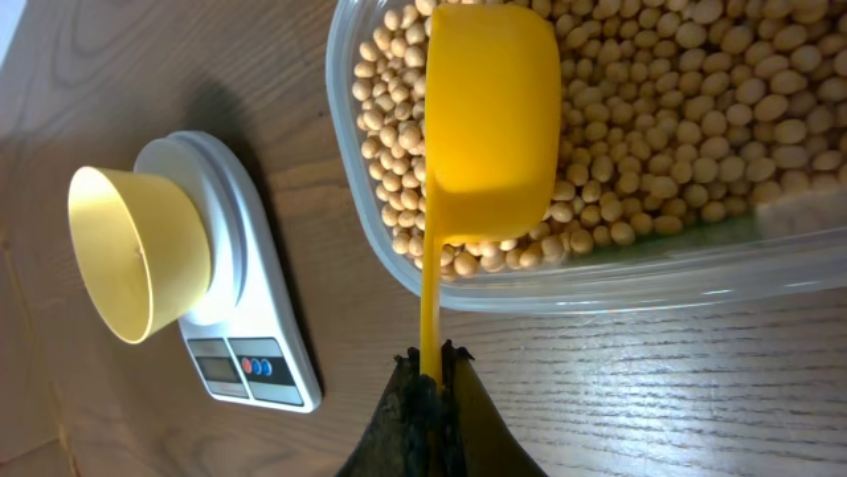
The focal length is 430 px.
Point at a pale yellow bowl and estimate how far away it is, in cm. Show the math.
Location: (136, 225)
Opposite edges: (116, 171), (166, 323)
Size in pixels = sqrt((166 - 116)^2 + (323 - 171)^2) = 160 px
Actual size ≈ 9.8 cm
Distance from the camera = focal length * actual size / size in pixels = 430 * 9.8 / 160 = 26.3 cm
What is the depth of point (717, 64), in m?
0.11
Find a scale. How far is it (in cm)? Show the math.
Location: (242, 339)
Opposite edges: (178, 131), (265, 407)
Size in pixels = sqrt((265 - 178)^2 + (407 - 131)^2) = 289 px
Actual size ≈ 21.7 cm
Distance from the camera = focal length * actual size / size in pixels = 430 * 21.7 / 289 = 32.3 cm
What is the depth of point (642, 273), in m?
0.11
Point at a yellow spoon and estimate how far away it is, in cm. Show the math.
Location: (492, 68)
Opposite edges: (427, 194), (549, 197)
Size in pixels = sqrt((549 - 427)^2 + (197 - 194)^2) = 122 px
Actual size ≈ 3.2 cm
Distance from the camera = focal length * actual size / size in pixels = 430 * 3.2 / 122 = 11.3 cm
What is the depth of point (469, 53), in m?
0.11
